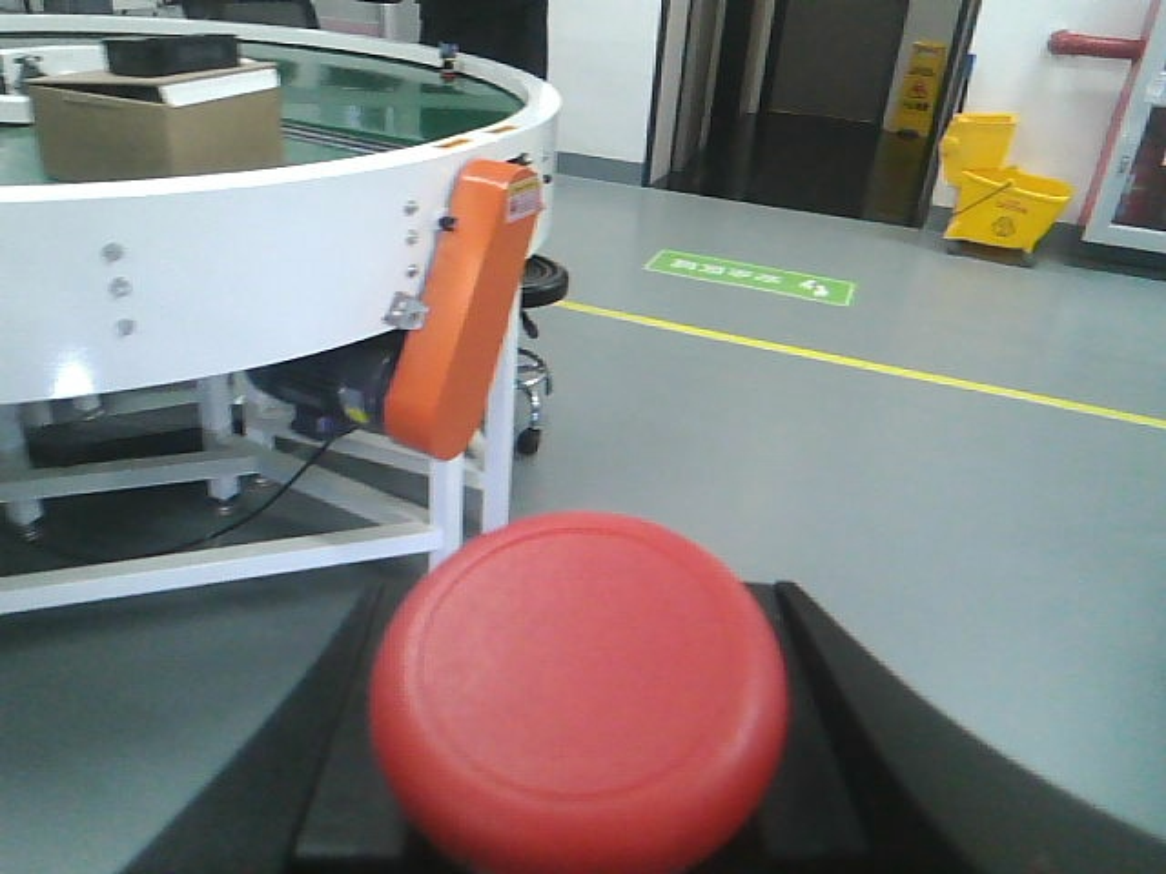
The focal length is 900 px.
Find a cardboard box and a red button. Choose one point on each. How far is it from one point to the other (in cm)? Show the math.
Cardboard box: pixel (153, 111), depth ≈ 103.5 cm
Red button: pixel (582, 712), depth ≈ 7.7 cm
Offset across the image ≈ 60.7 cm
Depth offset = 103.5 − 7.7 = 95.8 cm
Total distance = √(offset across the image² + depth offset²) = √(60.7² + 95.8²) = 113.4 cm
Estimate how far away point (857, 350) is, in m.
2.836
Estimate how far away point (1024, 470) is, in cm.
222.8
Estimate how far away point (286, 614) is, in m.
1.576
